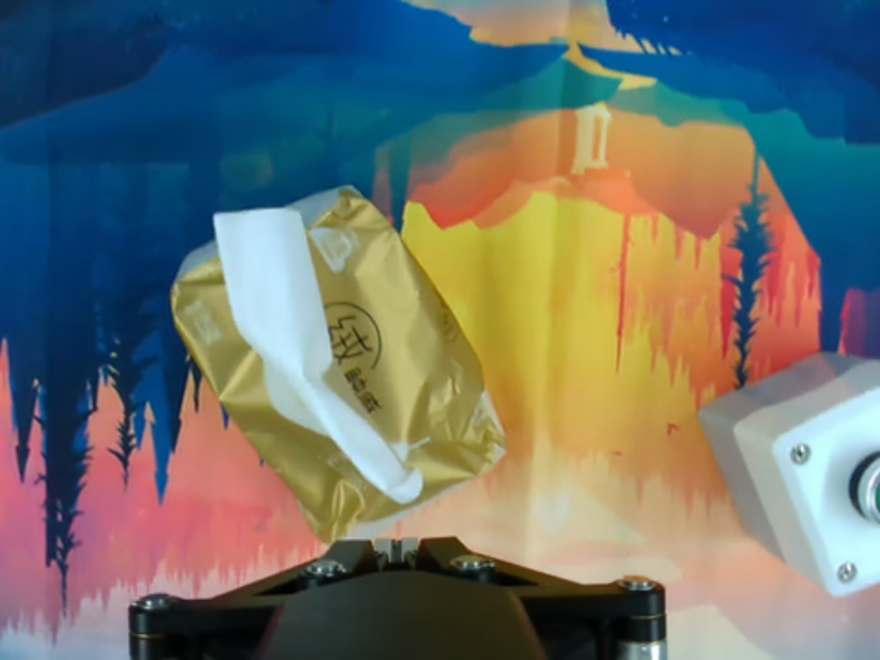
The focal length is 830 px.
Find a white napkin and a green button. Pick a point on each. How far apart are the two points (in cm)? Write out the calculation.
White napkin: at (290, 330), depth ≈ 28.5 cm
Green button: at (846, 466), depth ≈ 31.8 cm
Gap in the image plane ≈ 21.5 cm
Depth gap = 31.8 - 28.5 = 3.3 cm
Distance = sqrt(gap in the image plane^2 + depth gap^2) = sqrt(21.5^2 + 3.3^2) = 21.8 cm
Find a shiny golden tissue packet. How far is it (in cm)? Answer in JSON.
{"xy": [395, 374], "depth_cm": 31.9}
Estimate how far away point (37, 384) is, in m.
0.37
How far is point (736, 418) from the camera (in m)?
0.35
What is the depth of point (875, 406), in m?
0.32
